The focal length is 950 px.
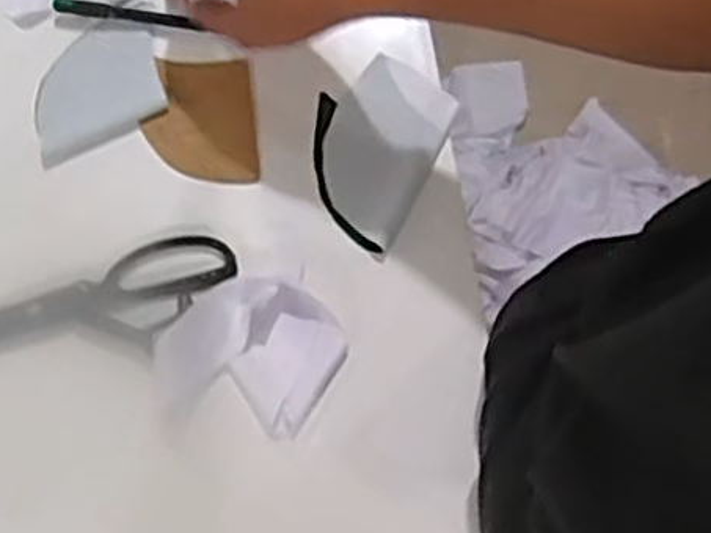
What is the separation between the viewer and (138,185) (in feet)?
2.043

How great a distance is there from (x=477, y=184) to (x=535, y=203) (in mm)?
90

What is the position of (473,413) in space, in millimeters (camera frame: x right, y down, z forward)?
(72, 90, 580)

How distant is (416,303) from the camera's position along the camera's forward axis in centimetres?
60.3

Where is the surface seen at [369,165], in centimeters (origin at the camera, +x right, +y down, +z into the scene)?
(0.9, -6.6, 63.1)

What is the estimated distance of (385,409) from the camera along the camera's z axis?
58.5 centimetres

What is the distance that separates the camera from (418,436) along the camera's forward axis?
0.583 meters

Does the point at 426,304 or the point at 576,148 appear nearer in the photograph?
the point at 426,304

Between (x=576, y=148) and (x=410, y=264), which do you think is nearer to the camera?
(x=410, y=264)

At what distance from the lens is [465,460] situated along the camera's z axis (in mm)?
580

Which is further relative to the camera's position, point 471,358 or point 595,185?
point 595,185

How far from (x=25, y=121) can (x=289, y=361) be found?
9.67 inches

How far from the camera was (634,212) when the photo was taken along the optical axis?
57.24 inches

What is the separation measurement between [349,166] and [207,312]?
13.4 cm

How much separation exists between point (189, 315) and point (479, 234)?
860 millimetres

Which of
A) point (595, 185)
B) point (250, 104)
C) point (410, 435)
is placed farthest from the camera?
point (595, 185)

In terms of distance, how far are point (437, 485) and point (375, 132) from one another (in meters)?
0.232

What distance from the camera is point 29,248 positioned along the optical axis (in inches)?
23.96

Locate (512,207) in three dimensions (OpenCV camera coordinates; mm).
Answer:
(231, -86, 1418)

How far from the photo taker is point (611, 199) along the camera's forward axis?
57.66 inches

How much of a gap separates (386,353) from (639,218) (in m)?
0.946

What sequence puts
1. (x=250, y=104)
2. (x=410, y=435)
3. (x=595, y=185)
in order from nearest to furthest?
(x=410, y=435) → (x=250, y=104) → (x=595, y=185)

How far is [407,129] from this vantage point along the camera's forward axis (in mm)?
636
